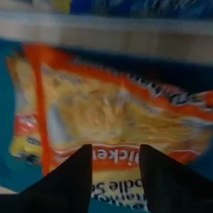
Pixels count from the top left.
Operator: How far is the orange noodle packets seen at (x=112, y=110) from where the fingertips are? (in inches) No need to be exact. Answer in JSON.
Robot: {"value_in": 1}
